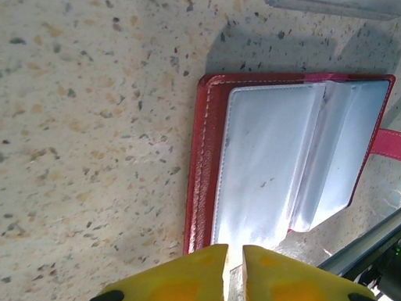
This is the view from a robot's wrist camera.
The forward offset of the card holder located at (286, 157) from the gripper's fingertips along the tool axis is 62 millimetres.
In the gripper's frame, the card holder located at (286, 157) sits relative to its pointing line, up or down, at 2 millimetres up.
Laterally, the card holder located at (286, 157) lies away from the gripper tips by 24 millimetres right.
